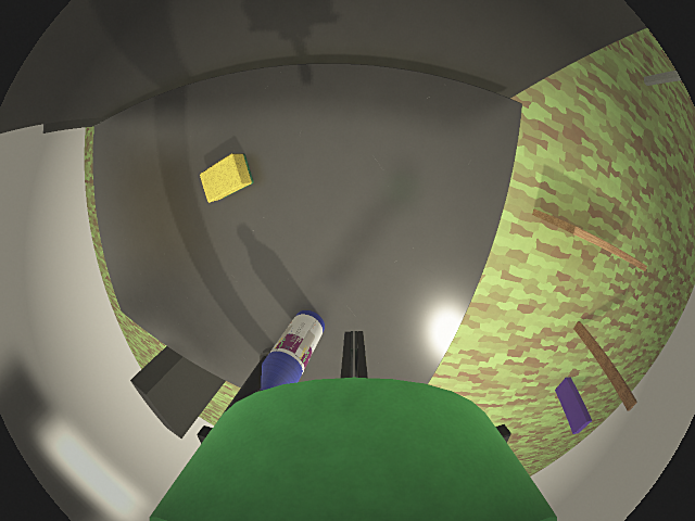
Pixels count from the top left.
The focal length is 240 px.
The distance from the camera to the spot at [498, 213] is 31 centimeters.
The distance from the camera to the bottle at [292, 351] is 35 centimeters.
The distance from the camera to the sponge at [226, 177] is 34 centimeters.
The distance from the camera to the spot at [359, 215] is 36 centimeters.
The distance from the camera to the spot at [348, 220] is 37 centimeters.
